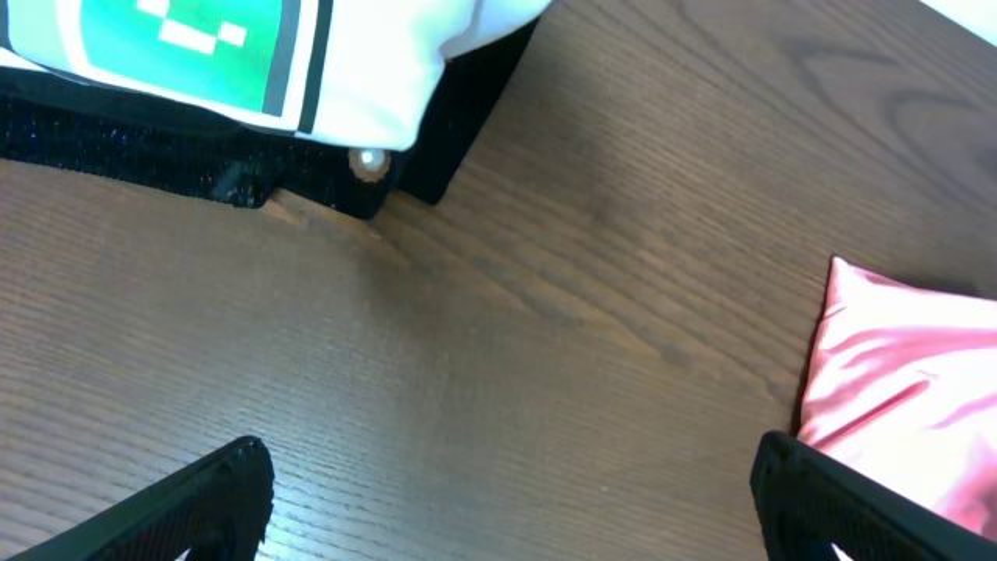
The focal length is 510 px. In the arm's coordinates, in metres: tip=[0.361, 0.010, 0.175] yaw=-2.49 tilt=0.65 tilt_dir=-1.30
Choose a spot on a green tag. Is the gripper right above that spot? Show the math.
Green tag: at (189, 45)
Going straight down, the gripper lands at: (406, 390)
Error right in the picture ≈ -0.094 m
Error up in the picture ≈ 0.132 m
Picture right, in the arm's axes = (cos(yaw), sin(yaw)) = (cos(-2.49), sin(-2.49)) = (-0.795, -0.606)
Picture up, in the arm's axes = (-sin(yaw), cos(yaw)) = (0.606, -0.795)
Move = error right · picture right + error up · picture up = -0.094 · (-0.795, -0.606) + 0.132 · (0.606, -0.795) = (0.155, -0.048) m
Target = tip + move = (0.361, 0.010) + (0.155, -0.048) = (0.516, -0.038) m
Length of the move = √(0.155² + (-0.048)²) = 0.162 m
Lined up (within 0.02 m)? 0.162 ≥ 0.02, so no
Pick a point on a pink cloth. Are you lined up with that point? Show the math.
Pink cloth: at (898, 410)
Going straight down, the gripper lands at: (406, 390)
Error right in the picture ≈ 0.328 m
Error up in the picture ≈ -0.015 m
Picture right, in the arm's axes = (cos(yaw), sin(yaw)) = (cos(-2.49), sin(-2.49)) = (-0.795, -0.606)
Picture up, in the arm's axes = (-sin(yaw), cos(yaw)) = (0.606, -0.795)
Move = error right · picture right + error up · picture up = 0.328 · (-0.795, -0.606) + (-0.015) · (0.606, -0.795) = (-0.270, -0.187) m
Target = tip + move = (0.361, 0.010) + (-0.270, -0.187) = (0.091, -0.177) m
Length of the move = √((-0.270)² + (-0.187)²) = 0.328 m
Lined up (within 0.02 m)? 0.328 ≥ 0.02, so no
